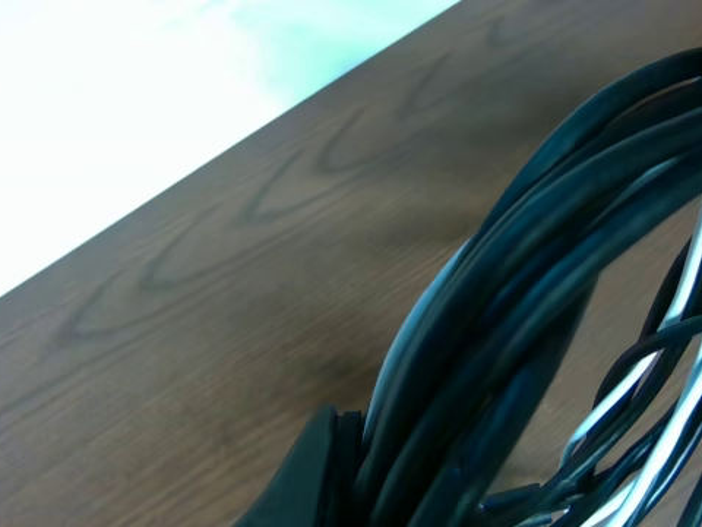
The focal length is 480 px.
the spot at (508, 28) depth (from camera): 52.6 centimeters
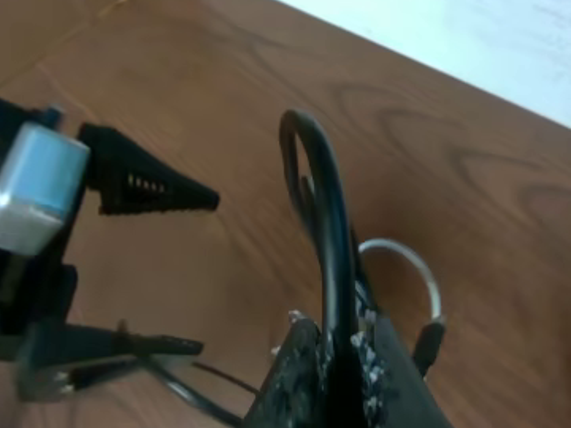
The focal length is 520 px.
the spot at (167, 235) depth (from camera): 63.6 centimeters
